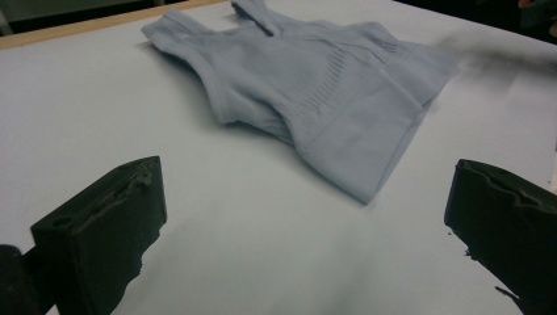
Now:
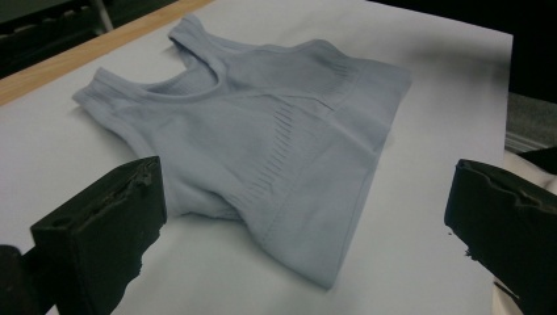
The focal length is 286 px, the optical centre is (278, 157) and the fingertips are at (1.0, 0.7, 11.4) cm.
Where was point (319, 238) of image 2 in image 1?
[360, 162]
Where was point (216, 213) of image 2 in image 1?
[262, 123]
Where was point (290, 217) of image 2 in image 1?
[334, 136]
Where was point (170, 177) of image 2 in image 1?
[224, 85]
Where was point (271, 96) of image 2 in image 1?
[325, 41]
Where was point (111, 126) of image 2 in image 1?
[172, 51]
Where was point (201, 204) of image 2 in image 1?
[250, 110]
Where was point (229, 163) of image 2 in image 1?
[279, 86]
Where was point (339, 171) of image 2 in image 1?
[384, 114]
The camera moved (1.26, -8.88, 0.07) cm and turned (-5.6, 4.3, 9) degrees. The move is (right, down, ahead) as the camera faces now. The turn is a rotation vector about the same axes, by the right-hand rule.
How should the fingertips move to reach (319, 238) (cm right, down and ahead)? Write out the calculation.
In image 1: (360, 162)
Lens distortion: small
With the camera's turn undone = (360, 162) rotated by (5.6, -4.3, -9) degrees = (335, 123)
Parallax in y = 123 - 238 = -115 px
Pixels from centre = 123 - 157 = -34 px
Depth = (focal length * move down - pixels from centre * move ahead) / parallax = (286 * (-8.88) - (-34) * 0.07) / (-115) = (-2539.68 - (-2.38)) / (-115) = -2537.3 / (-115) = 22.1 cm
Right of the camera = (x - centre x) * depth / focal length = (319 - 278) * 22.1 / 286 = 3.2 cm
Down from the camera = (y - centre y) * depth / focal length = (238 - 157) * 22.1 / 286 = 6.3 cm
Offset = (right, down, depth) - fingertips = (3.2, 6.3, 22.1) - (1.0, 0.7, 11.4) = (2.2, 5.6, 10.7) cm
If I closed now, would that point be between the fingertips? no
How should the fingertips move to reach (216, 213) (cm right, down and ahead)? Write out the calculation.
In image 1: (262, 123)
Lens distortion: small
With the camera's turn undone = (262, 123) rotated by (5.6, -4.3, -9) degrees = (232, 99)
Parallax in y = 99 - 213 = -114 px
Pixels from centre = 99 - 157 = -58 px
Depth = (focal length * move down - pixels from centre * move ahead) / parallax = (286 * (-8.88) - (-58) * 0.07) / (-114) = (-2539.68 - (-4.06)) / (-114) = -2535.62 / (-114) = 22.2 cm
Right of the camera = (x - centre x) * depth / focal length = (216 - 278) * 22.2 / 286 = -4.8 cm
Down from the camera = (y - centre y) * depth / focal length = (213 - 157) * 22.2 / 286 = 4.3 cm
Offset = (right, down, depth) - fingertips = (-4.8, 4.3, 22.2) - (1.0, 0.7, 11.4) = (-5.8, 3.6, 10.8) cm
If I closed now, would that point be between the fingertips? no
